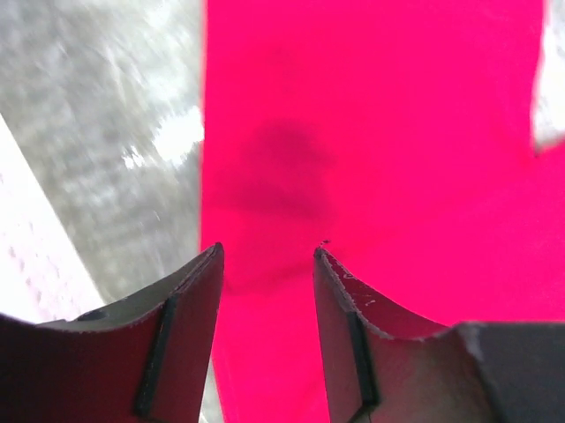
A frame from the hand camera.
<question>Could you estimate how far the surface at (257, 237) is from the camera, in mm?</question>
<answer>204 millimetres</answer>
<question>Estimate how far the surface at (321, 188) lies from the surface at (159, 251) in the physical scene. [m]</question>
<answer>0.101 metres</answer>
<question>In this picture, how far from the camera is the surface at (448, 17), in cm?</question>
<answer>17.9 centimetres</answer>
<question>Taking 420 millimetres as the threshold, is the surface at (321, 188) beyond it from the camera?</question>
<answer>No</answer>
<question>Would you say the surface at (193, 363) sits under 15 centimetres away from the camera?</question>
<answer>Yes</answer>
